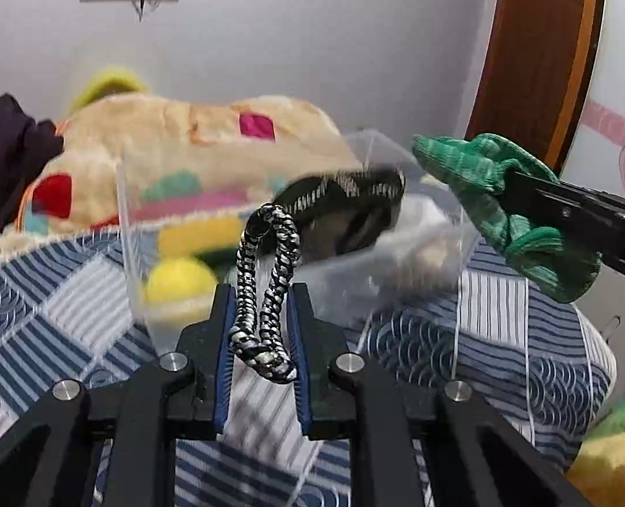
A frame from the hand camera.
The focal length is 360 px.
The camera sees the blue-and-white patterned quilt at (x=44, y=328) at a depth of 20.3 cm.
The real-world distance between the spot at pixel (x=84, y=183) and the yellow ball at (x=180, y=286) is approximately 45.4 cm.
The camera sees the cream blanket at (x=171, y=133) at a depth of 65.8 cm.
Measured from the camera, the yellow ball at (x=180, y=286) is 20.7 cm away.
